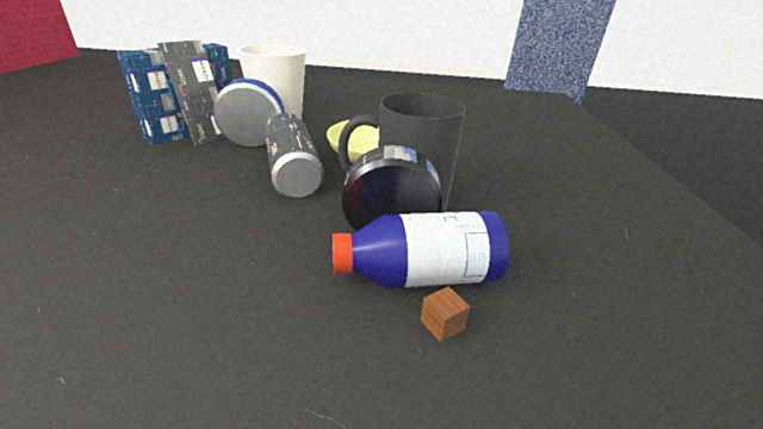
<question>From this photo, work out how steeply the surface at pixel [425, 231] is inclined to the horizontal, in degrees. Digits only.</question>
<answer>23</answer>
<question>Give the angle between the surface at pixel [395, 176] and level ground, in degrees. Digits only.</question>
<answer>90</answer>
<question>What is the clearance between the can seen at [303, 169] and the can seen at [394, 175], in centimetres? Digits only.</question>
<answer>6</answer>
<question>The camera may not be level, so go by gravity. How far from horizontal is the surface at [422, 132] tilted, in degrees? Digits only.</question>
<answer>90</answer>
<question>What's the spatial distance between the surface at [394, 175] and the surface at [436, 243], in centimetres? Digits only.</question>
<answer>7</answer>
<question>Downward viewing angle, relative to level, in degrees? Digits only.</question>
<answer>33</answer>
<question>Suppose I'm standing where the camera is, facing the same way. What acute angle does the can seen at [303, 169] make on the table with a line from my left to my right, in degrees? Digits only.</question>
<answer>72</answer>
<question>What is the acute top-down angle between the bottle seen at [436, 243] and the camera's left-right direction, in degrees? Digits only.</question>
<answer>9</answer>
